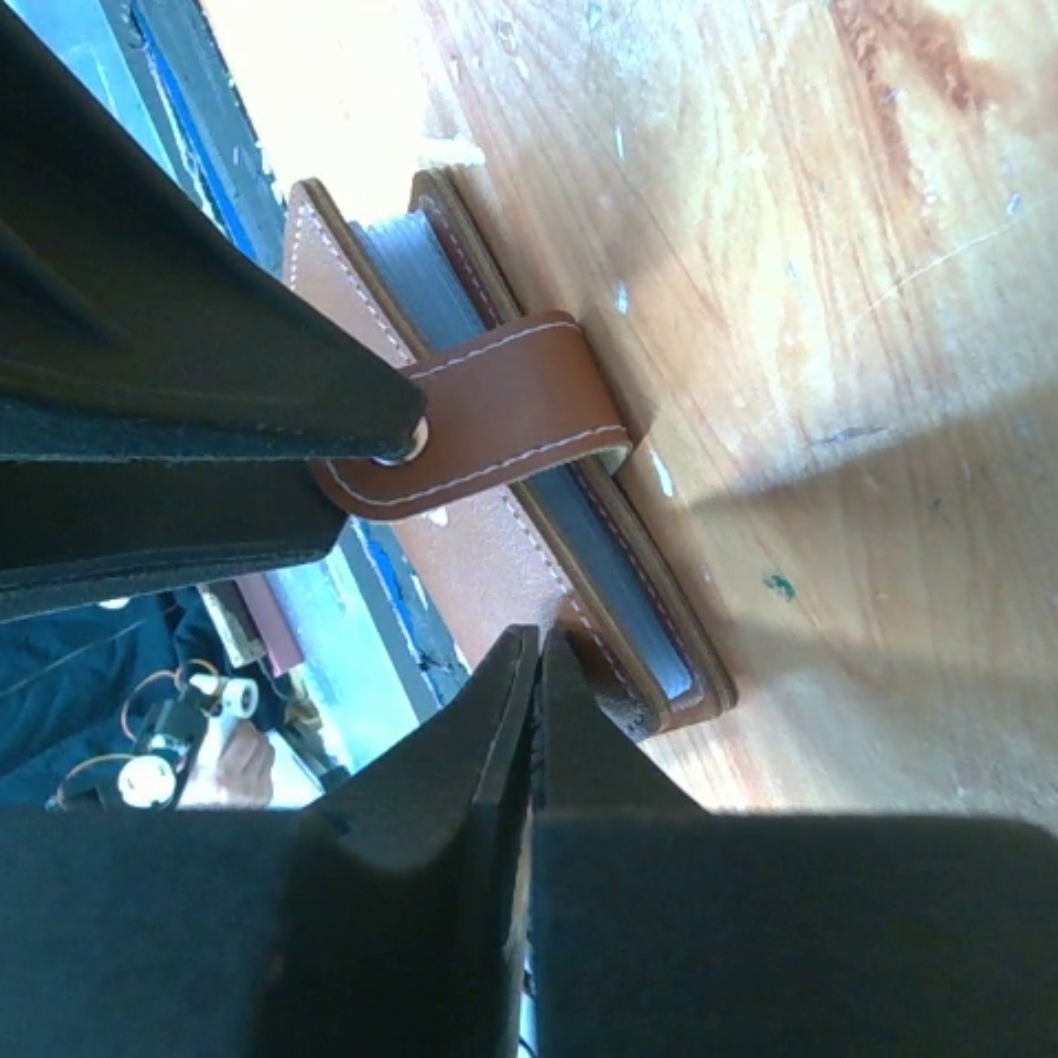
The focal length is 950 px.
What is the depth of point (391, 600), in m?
0.33
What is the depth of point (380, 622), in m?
0.36
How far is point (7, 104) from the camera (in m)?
0.10
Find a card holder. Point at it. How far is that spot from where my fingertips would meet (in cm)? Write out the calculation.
Where the fingertips would meet: pixel (538, 648), depth ~ 14.9 cm
Card holder: pixel (503, 505), depth ~ 14.4 cm
Forward = object depth - fingertip depth = 14.4 - 14.9 = -0.5 cm
Right of the fingertips ~ -0.5 cm
Down from the fingertips ~ -2.2 cm
Distance = sqrt(forward**2 + right**2 + down**2) = sqrt((-0.5)**2 + (-0.5)**2 + (-2.2)**2) = 2.3 cm
